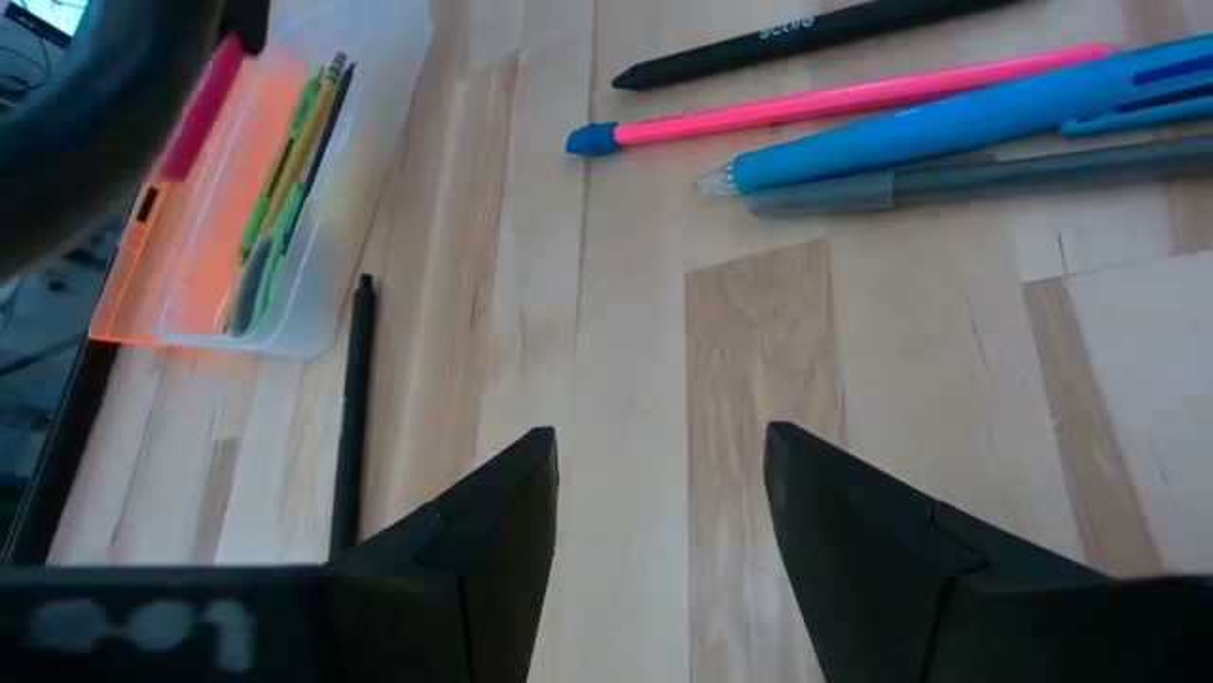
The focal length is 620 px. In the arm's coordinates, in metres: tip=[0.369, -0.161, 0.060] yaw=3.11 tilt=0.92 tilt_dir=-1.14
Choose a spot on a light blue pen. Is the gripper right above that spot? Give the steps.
Light blue pen: at (1147, 86)
Where the gripper would land: (779, 515)
Offset right in the picture ~ 0.100 m
Offset up in the picture ~ 0.082 m
Picture right, in the arm's axes = (cos(yaw), sin(yaw)) = (cos(3.11), sin(3.11)) = (-1.000, 0.032)
Picture up, in the arm's axes = (-sin(yaw), cos(yaw)) = (-0.032, -1.000)
Move = offset right * picture right + offset up * picture up = 0.100 * (-1.000, 0.032) + 0.082 * (-0.032, -1.000) = (-0.103, -0.079) m
Target = tip + move = (0.369, -0.161) + (-0.103, -0.079) = (0.266, -0.240) m
Distance to move = sqrt((-0.103)**2 + (-0.079)**2) = 0.130 m
Lined up (within 0.02 m)? 0.130 >= 0.02, so no
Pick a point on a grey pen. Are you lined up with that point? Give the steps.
Grey pen: at (944, 181)
Where the gripper would land: (779, 515)
Offset right in the picture ~ 0.058 m
Offset up in the picture ~ 0.078 m
Picture right, in the arm's axes = (cos(yaw), sin(yaw)) = (cos(3.11), sin(3.11)) = (-1.000, 0.032)
Picture up, in the arm's axes = (-sin(yaw), cos(yaw)) = (-0.032, -1.000)
Move = offset right * picture right + offset up * picture up = 0.058 * (-1.000, 0.032) + 0.078 * (-0.032, -1.000) = (-0.060, -0.076) m
Target = tip + move = (0.369, -0.161) + (-0.060, -0.076) = (0.309, -0.237) m
Distance to move = sqrt((-0.060)**2 + (-0.076)**2) = 0.097 m
Lined up (within 0.02 m)? 0.097 >= 0.02, so no
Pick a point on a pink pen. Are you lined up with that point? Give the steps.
Pink pen: at (599, 139)
Where the gripper would land: (779, 515)
Offset right in the picture ~ -0.048 m
Offset up in the picture ~ 0.143 m
Picture right, in the arm's axes = (cos(yaw), sin(yaw)) = (cos(3.11), sin(3.11)) = (-1.000, 0.032)
Picture up, in the arm's axes = (-sin(yaw), cos(yaw)) = (-0.032, -1.000)
Move = offset right * picture right + offset up * picture up = -0.048 * (-1.000, 0.032) + 0.143 * (-0.032, -1.000) = (0.043, -0.145) m
Target = tip + move = (0.369, -0.161) + (0.043, -0.145) = (0.412, -0.306) m
Distance to move = sqrt(0.043**2 + (-0.145)**2) = 0.151 m
Lined up (within 0.02 m)? 0.151 >= 0.02, so no
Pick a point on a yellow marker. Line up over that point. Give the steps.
Yellow marker: at (330, 78)
Where the gripper would land: (779, 515)
Offset right in the picture ~ -0.242 m
Offset up in the picture ~ 0.285 m
Picture right, in the arm's axes = (cos(yaw), sin(yaw)) = (cos(3.11), sin(3.11)) = (-1.000, 0.032)
Picture up, in the arm's axes = (-sin(yaw), cos(yaw)) = (-0.032, -1.000)
Move = offset right * picture right + offset up * picture up = -0.242 * (-1.000, 0.032) + 0.285 * (-0.032, -1.000) = (0.233, -0.293) m
Target = tip + move = (0.369, -0.161) + (0.233, -0.293) = (0.602, -0.454) m
Distance to move = sqrt(0.233**2 + (-0.293)**2) = 0.374 m
Already lined up (within 0.02 m)? 0.374 >= 0.02, so no
